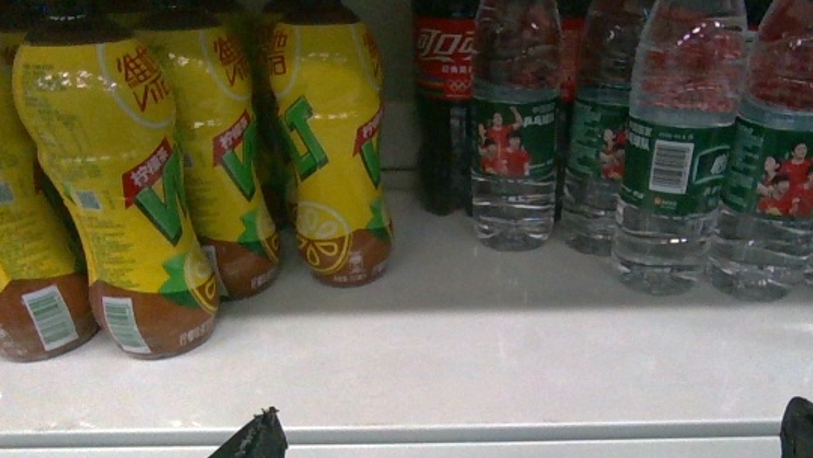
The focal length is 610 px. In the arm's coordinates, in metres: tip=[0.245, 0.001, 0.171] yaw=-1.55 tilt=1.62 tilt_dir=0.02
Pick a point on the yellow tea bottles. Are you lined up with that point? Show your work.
Yellow tea bottles: pixel (143, 152)
Going straight down, the gripper lands: below the picture
Gap right in the picture ≈ -0.168 m
Gap up in the picture ≈ 0.216 m
Picture right, in the arm's axes = (cos(yaw), sin(yaw)) = (cos(-1.55), sin(-1.55)) = (0.021, -1.000)
Picture up, in the arm's axes = (-sin(yaw), cos(yaw)) = (1.000, 0.021)
Move = gap right * picture right + gap up * picture up = -0.168 * (0.021, -1.000) + 0.216 * (1.000, 0.021) = (0.212, 0.173) m
New position = tip + move = (0.245, 0.001) + (0.212, 0.173) = (0.457, 0.174) m
Distance to move = sqrt(0.212^2 + 0.173^2) = 0.274 m
Lined up (within 0.02 m)? 0.274 >= 0.02, so no
